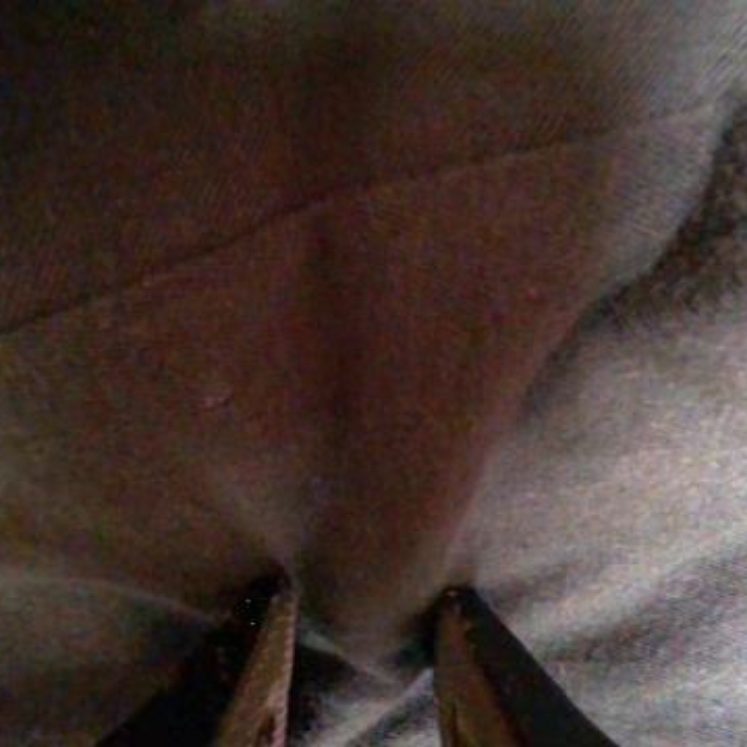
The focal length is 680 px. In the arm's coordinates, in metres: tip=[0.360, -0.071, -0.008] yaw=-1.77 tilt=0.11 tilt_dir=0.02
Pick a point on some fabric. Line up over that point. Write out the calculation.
Fabric: at (411, 297)
Where the gripper would land: (362, 613)
Error right in the picture: about 0.005 m
Error up in the picture: about 0.047 m
Picture right, in the arm's axes = (cos(yaw), sin(yaw)) = (cos(-1.77), sin(-1.77)) = (-0.198, -0.980)
Picture up, in the arm's axes = (-sin(yaw), cos(yaw)) = (0.980, -0.198)
Move = error right * picture right + error up * picture up = 0.005 * (-0.198, -0.980) + 0.047 * (0.980, -0.198) = (0.045, -0.014) m
New position = tip + move = (0.360, -0.071) + (0.045, -0.014) = (0.405, -0.085) m
Distance to move = sqrt(0.045^2 + (-0.014)^2) = 0.047 m
Lined up already (within 0.02 m)? 0.047 >= 0.02, so no
